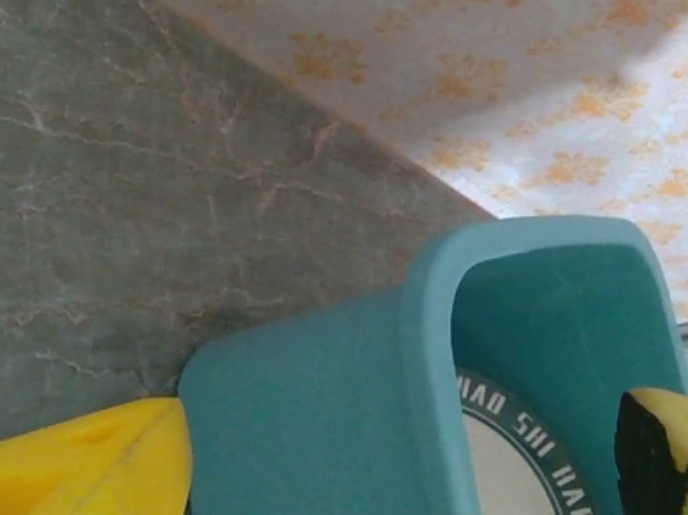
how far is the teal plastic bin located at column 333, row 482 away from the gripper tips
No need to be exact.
Roughly 0.18 meters.

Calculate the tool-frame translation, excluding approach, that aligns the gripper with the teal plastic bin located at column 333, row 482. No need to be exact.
Left by 0.03 meters, down by 0.14 meters.

